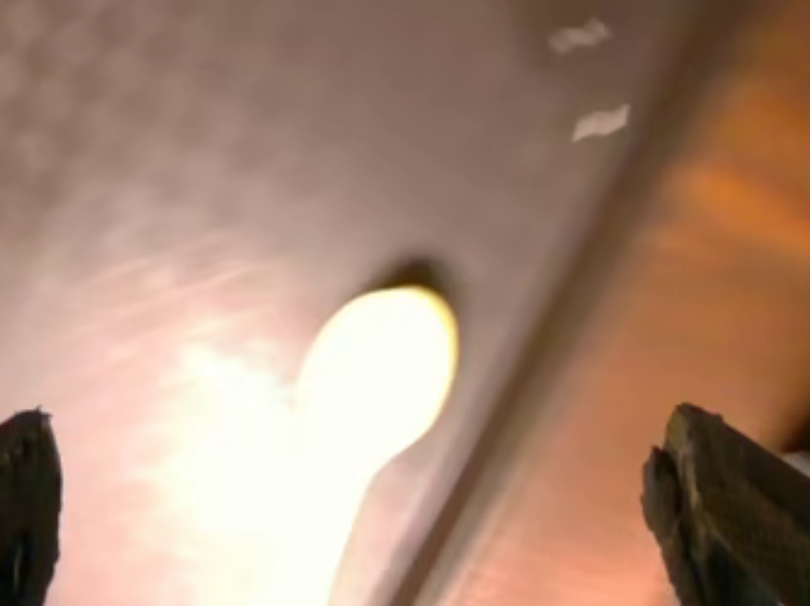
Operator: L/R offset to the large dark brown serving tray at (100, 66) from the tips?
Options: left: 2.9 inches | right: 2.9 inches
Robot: left: 2.9 inches
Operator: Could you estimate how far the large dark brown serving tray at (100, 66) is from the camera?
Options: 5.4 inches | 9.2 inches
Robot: 9.2 inches
